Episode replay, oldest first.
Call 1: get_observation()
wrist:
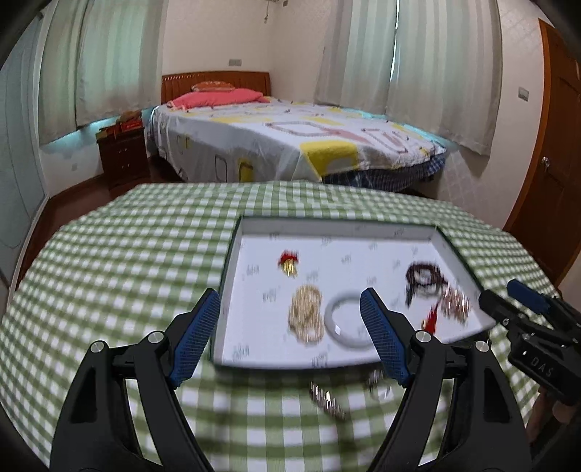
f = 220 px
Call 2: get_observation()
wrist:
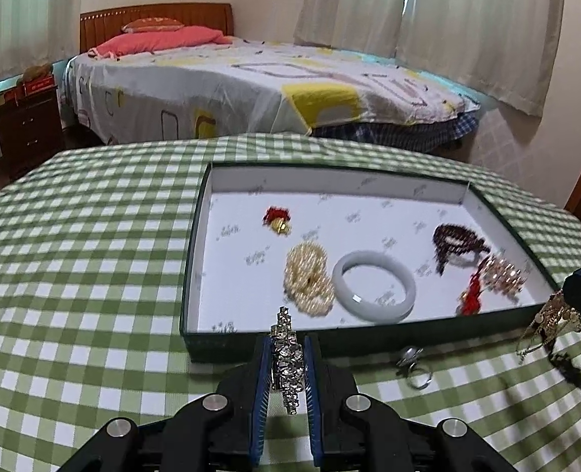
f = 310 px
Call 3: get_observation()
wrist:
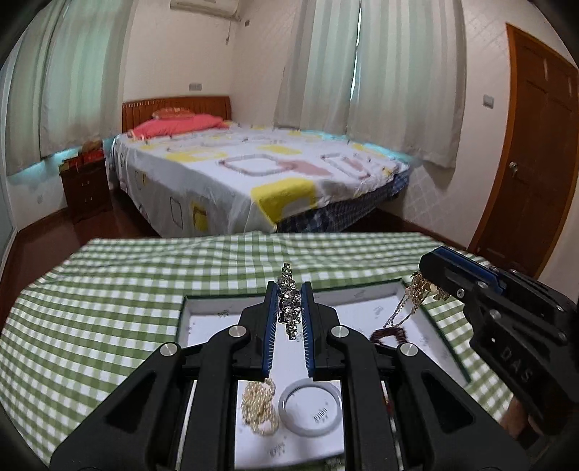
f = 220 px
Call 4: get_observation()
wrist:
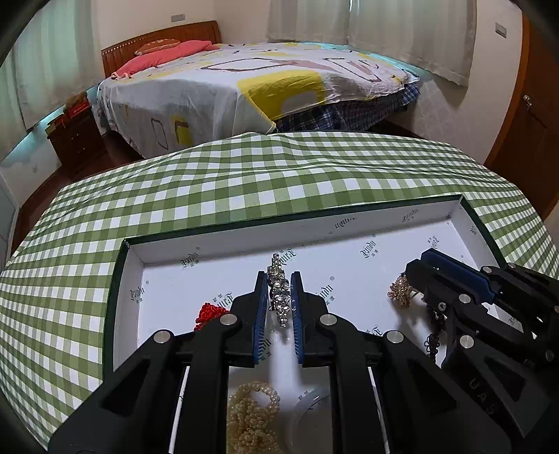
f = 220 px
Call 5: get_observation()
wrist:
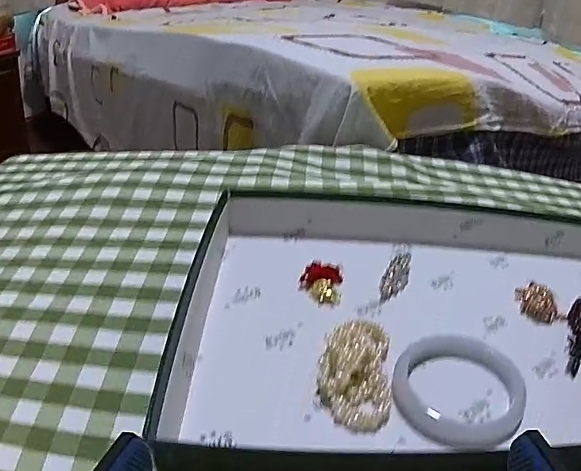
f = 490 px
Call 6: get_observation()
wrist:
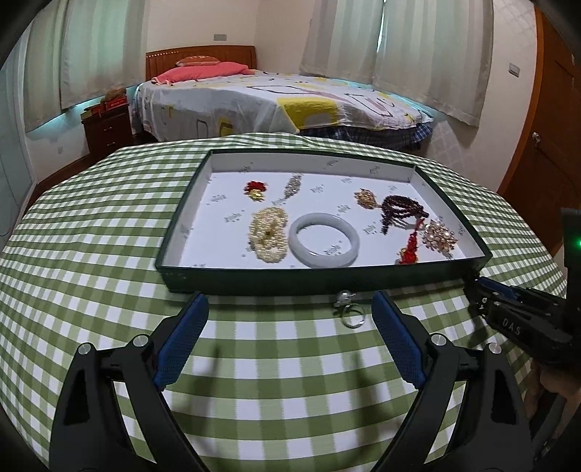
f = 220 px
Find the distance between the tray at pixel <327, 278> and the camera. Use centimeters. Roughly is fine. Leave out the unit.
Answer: 16
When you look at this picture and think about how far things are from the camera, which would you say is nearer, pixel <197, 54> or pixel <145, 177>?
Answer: pixel <145, 177>
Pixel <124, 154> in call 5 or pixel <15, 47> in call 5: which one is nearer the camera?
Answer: pixel <124, 154> in call 5
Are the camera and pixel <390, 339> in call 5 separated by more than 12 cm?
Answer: Yes
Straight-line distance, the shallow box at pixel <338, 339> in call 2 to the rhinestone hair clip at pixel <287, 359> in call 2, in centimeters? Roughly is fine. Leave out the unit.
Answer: 6
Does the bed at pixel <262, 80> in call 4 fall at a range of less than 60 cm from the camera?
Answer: Yes
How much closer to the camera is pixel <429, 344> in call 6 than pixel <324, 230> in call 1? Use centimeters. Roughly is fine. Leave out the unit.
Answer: 26
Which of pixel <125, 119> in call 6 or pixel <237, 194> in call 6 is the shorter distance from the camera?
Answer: pixel <237, 194> in call 6
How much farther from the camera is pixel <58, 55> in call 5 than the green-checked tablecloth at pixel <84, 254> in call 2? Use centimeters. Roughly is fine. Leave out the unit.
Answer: 135
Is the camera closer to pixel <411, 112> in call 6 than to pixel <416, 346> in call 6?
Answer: No
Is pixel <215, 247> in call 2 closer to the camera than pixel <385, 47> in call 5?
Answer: Yes
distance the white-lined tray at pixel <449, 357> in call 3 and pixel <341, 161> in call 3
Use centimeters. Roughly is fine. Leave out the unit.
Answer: 97
